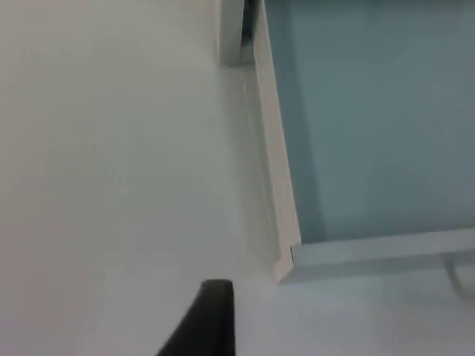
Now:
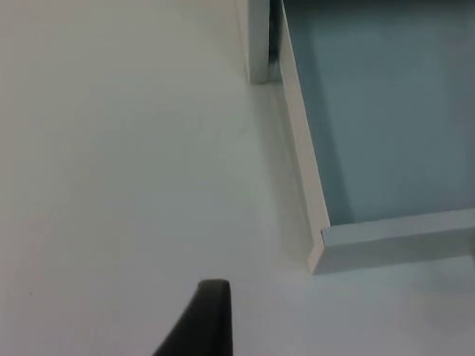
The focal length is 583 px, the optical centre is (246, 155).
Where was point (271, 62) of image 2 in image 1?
[244, 44]
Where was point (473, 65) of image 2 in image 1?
[460, 59]
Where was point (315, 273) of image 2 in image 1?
[281, 283]
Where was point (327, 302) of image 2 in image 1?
[292, 315]
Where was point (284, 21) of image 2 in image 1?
[261, 2]
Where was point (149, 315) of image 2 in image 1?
[97, 325]
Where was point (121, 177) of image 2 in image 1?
[72, 165]
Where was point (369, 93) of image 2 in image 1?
[349, 84]
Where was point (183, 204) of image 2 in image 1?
[140, 200]
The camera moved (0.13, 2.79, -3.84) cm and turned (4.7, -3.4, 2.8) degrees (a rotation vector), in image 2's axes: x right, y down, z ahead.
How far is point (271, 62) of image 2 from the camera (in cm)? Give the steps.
Same point in image 1: (244, 44)
Lens distortion: small
With the camera's turn undone = (244, 44) rotated by (-4.7, 3.4, -2.8) degrees = (274, 92)
Parallax in y = 92 - 62 = 30 px
Pixels from centre = 92 - 155 = -63 px
Depth = (focal length · move down - pixels from centre · move ahead) / parallax = (583 · 2.79 - (-63) · (-3.84)) / 30 = (1626.57 - 241.92) / 30 = 1384.65 / 30 = 46.2 cm
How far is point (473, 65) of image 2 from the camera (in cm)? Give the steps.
Same point in image 1: (460, 59)
Lens distortion: small
With the camera's turn undone = (460, 59) rotated by (-4.7, 3.4, -2.8) degrees = (494, 95)
Parallax in y = 95 - 65 = 30 px
Pixels from centre = 95 - 155 = -60 px
Depth = (focal length · move down - pixels from centre · move ahead) / parallax = (583 · 2.79 - (-60) · (-3.84)) / 30 = (1626.57 - 230.4) / 30 = 1396.17 / 30 = 46.5 cm
